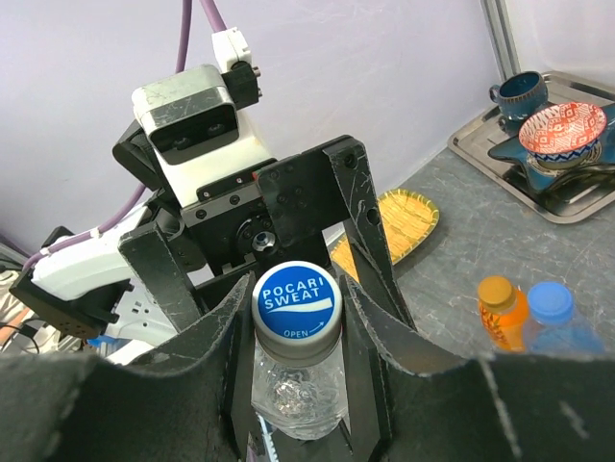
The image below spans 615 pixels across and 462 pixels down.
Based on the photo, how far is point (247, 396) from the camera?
110 mm

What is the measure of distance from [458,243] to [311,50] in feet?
1.445

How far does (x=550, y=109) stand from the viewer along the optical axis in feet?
2.090

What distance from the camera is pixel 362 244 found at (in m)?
0.205

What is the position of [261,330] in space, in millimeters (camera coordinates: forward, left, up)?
(116, 14, -31)

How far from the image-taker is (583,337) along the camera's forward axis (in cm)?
32.4

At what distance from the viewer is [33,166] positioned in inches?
24.79

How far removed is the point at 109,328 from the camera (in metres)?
0.486

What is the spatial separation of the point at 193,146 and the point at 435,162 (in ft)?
2.353

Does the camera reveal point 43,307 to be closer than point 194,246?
No

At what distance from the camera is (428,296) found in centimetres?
62.3

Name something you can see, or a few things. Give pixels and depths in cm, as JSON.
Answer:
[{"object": "bottle cap", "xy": [296, 301], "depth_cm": 12.1}]

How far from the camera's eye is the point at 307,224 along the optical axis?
0.730ft

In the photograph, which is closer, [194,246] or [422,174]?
[194,246]

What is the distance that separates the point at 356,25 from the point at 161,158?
0.635 m

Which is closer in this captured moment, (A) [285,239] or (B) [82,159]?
(A) [285,239]

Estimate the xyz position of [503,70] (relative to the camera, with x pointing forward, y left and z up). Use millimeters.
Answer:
(849, -450, 367)

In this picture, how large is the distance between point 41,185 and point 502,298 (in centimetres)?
73.9
